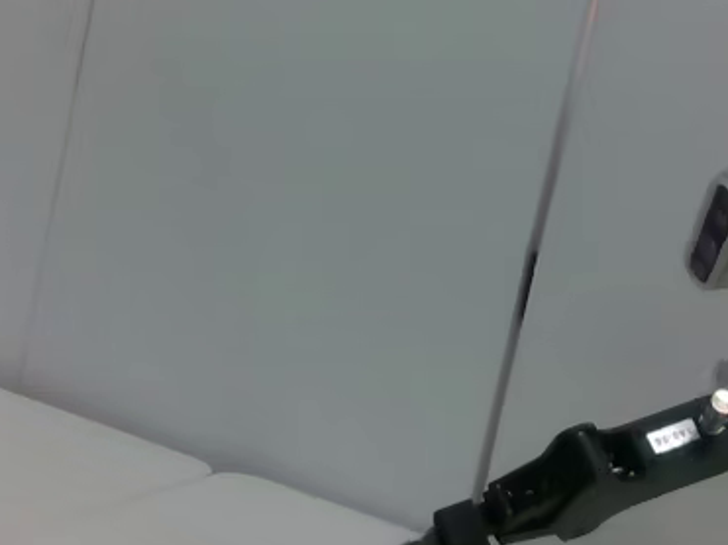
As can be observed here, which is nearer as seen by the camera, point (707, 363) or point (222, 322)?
point (707, 363)

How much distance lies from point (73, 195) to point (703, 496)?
0.513 metres

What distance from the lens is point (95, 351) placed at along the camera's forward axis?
933 mm

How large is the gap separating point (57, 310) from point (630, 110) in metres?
0.465

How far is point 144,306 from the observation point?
3.008ft

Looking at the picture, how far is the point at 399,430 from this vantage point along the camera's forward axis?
846 millimetres

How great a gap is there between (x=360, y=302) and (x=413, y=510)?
0.490ft

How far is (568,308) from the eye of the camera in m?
0.806

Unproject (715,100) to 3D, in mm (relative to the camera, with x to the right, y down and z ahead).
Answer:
(219, -108, 773)

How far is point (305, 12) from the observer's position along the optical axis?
86.5 centimetres

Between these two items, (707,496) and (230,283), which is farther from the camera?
(230,283)

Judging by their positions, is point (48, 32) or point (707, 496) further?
point (48, 32)

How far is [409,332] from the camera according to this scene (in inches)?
33.17

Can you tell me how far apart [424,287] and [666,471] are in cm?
31.6

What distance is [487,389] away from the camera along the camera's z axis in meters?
0.826

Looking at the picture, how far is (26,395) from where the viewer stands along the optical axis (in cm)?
95.3

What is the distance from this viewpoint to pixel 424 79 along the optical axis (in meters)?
0.835

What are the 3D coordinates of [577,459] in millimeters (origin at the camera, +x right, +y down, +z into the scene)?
(95, 84, 548)

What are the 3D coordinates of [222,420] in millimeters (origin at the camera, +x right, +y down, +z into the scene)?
(-106, 112, 893)

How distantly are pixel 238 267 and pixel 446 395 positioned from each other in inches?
7.17

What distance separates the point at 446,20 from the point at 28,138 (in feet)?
1.169
